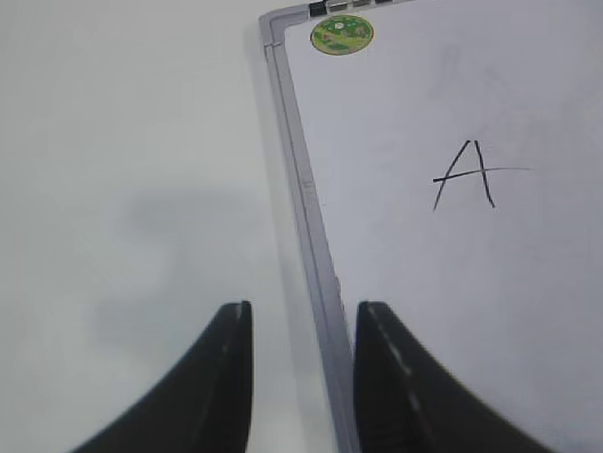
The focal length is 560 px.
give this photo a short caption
gripper over a whiteboard on a pale surface
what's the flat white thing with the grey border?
a whiteboard
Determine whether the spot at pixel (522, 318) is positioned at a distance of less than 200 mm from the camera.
no
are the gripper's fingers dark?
yes, both of the fingers at the bottom are black.
